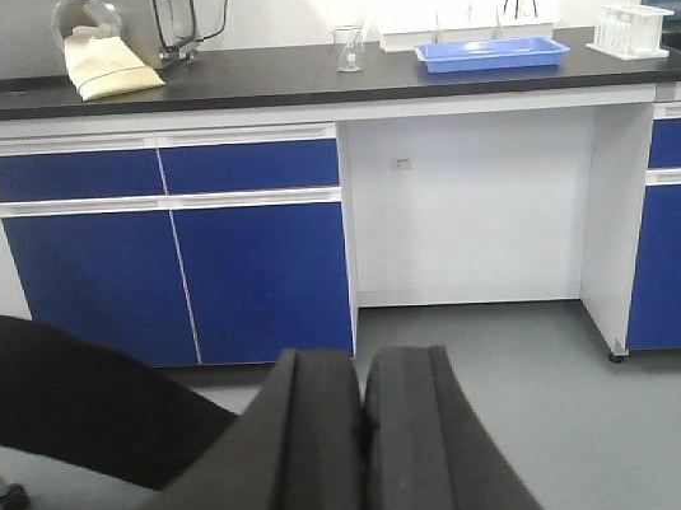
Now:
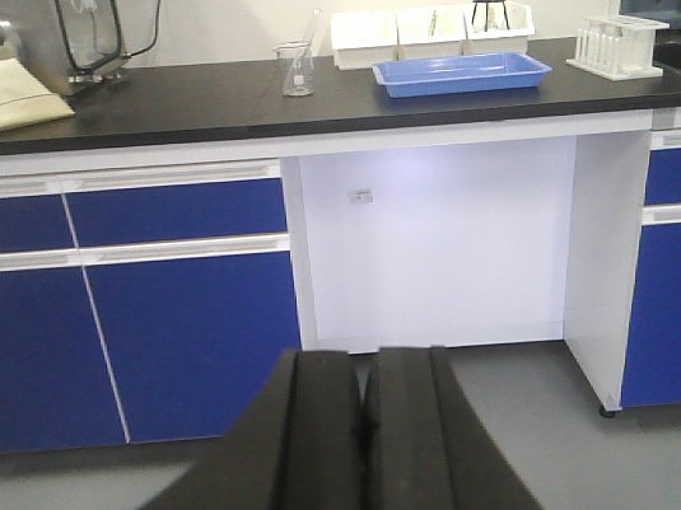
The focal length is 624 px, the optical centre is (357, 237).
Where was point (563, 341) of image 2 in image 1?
[579, 300]
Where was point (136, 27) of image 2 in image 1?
[208, 15]
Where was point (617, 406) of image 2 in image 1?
[624, 350]
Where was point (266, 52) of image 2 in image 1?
[319, 38]
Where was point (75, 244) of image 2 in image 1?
[165, 191]
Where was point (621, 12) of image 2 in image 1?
[642, 3]
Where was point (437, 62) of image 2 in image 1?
[471, 45]
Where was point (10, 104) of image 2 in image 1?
[116, 74]
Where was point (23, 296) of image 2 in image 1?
[120, 235]
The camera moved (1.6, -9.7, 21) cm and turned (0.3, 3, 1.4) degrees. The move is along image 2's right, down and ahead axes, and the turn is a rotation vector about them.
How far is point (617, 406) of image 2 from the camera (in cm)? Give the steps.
In image 1: (624, 350)
Lens distortion: small
Without the rotation = (624, 350) rotated by (-0.3, -3, -1.4) degrees = (589, 345)
Parallax in y = 345 - 406 = -61 px
Pixels from centre = 345 - 237 = 108 px
Depth = (focal length × move down - pixels from centre × move ahead) / parallax = (624 × (-9.7) - 108 × 21) / (-61) = (-6052.8 - 2268) / (-61) = -8320.8 / (-61) = 136.4 cm
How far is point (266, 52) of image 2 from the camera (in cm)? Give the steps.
In image 1: (319, 38)
Lens distortion: small
Without the rotation = (319, 38) rotated by (-0.3, -3, -1.4) degrees = (281, 42)
Parallax in x = 281 - 266 = 15 px
Pixels from centre = 281 - 357 = -76 px
Depth = (focal length × move right - pixels from centre × move ahead) / parallax = (624 × 1.6 - (-76) × 21) / 15 = (998.4 - (-1596)) / 15 = 2594.4 / 15 = 173.0 cm
